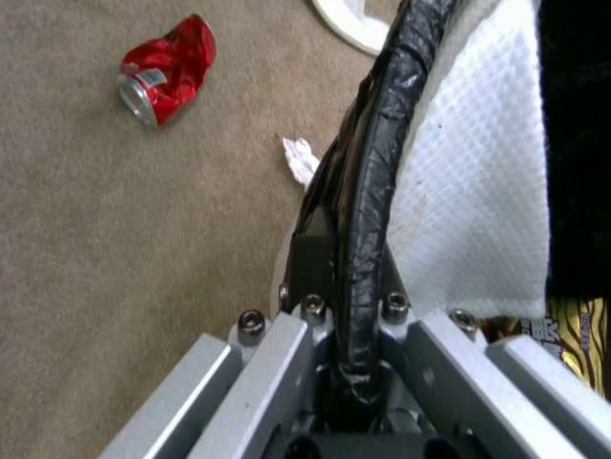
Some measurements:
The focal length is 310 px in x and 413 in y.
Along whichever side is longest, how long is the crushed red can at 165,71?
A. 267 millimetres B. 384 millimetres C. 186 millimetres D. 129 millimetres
D
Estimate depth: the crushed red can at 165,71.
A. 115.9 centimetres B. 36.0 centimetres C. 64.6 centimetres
B
